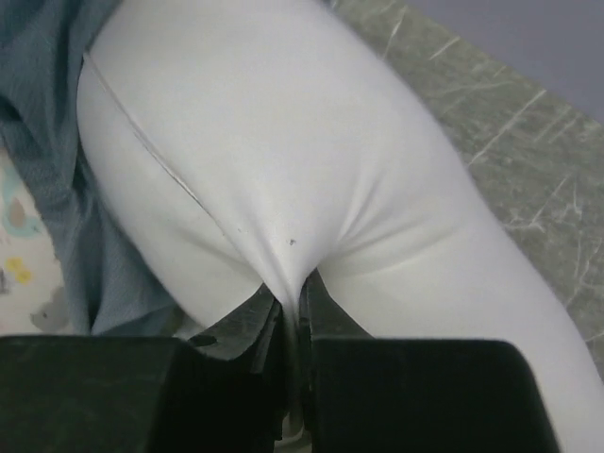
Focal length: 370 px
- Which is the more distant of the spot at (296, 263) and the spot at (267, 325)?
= spot at (296, 263)
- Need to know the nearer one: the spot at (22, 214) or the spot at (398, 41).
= spot at (22, 214)
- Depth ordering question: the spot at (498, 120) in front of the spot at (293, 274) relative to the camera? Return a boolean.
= false
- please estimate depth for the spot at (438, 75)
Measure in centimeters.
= 53.3
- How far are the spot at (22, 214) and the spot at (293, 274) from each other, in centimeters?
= 35.6
